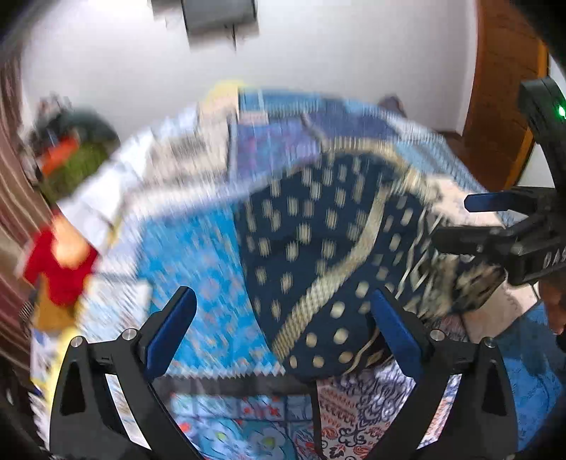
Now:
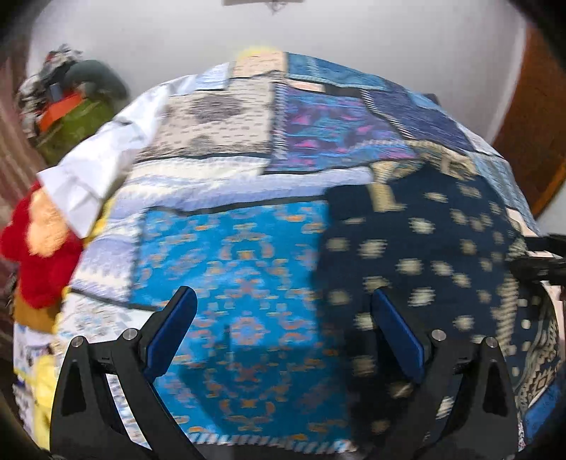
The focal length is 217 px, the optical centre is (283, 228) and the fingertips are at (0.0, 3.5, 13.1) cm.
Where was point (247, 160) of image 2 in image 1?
[211, 179]
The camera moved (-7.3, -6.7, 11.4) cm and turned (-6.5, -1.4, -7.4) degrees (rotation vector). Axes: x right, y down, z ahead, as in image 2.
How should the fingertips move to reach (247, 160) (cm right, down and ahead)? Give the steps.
Same point in image 1: (211, 179)
Lens distortion: too large to triangulate
Depth ≈ 29.7 cm
Right of the camera ≈ -5.3 cm
Down from the camera ≈ -9.8 cm
From the fingertips = (right, down, depth) - fingertips = (-5.3, -9.8, 29.7) - (0.0, 3.5, 13.1) = (-5.3, -13.3, 16.6) cm
If I closed now, would that point be between the fingertips? no
